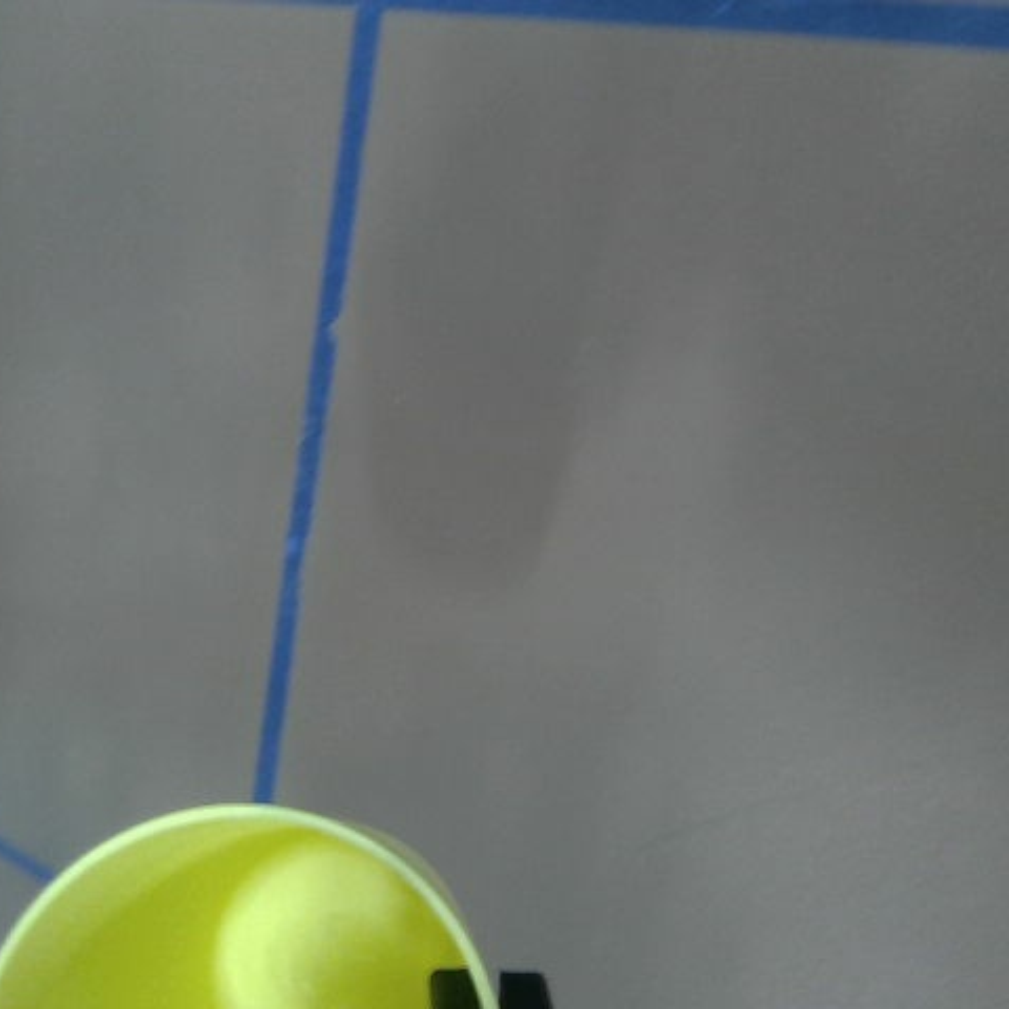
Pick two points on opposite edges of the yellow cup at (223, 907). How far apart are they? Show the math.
Physical size ≈ 7.4 cm
Edges: (32, 907), (455, 907)
Size in the image = 455 - 32 = 423 px
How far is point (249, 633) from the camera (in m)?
0.38
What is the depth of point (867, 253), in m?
0.25
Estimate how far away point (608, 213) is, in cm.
28.1
